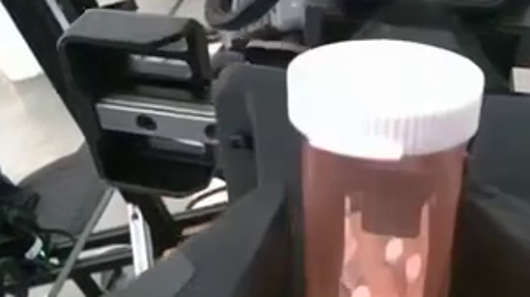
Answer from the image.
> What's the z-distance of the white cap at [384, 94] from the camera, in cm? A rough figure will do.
The camera is 8 centimetres from the white cap at [384, 94].
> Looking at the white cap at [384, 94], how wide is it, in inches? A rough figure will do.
1 inch
